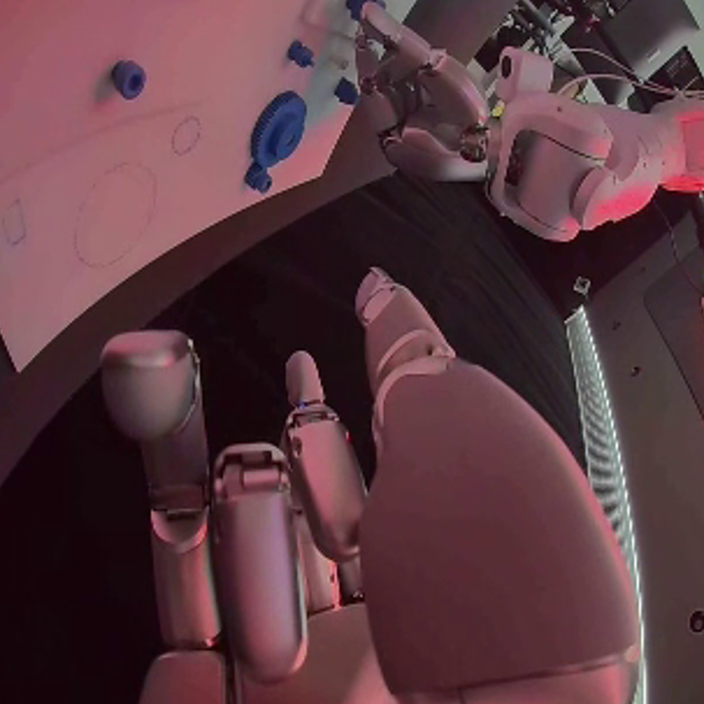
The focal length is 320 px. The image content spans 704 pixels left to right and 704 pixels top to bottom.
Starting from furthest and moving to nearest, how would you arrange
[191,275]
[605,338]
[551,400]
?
[605,338] > [551,400] > [191,275]

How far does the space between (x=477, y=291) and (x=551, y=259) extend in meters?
1.117

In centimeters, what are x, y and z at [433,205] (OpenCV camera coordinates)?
(46.1, -70.6, 176.9)

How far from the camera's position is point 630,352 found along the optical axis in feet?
4.884

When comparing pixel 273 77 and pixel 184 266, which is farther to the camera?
pixel 184 266

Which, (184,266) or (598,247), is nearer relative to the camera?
(184,266)

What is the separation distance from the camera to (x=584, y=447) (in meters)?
1.455

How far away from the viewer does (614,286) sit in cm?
196.2

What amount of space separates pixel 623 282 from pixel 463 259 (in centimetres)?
153.3

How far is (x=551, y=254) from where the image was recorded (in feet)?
6.907

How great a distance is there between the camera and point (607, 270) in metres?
1.972

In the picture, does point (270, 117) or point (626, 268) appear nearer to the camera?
point (270, 117)

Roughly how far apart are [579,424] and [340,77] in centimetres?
196.9

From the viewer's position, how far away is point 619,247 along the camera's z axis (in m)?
1.900

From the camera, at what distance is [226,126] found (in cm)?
21.6

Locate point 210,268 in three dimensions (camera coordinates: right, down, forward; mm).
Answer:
(-164, -81, 346)

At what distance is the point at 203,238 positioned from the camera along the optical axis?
0.977 feet

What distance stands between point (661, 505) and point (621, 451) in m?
0.376

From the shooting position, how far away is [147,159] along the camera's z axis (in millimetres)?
169

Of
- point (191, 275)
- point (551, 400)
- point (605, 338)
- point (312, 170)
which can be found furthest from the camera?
point (605, 338)

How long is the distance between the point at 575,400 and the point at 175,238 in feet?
7.012

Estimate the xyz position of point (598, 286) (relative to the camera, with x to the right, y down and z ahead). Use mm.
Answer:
(1941, -502, 2025)

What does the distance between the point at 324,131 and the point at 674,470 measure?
164.0 centimetres
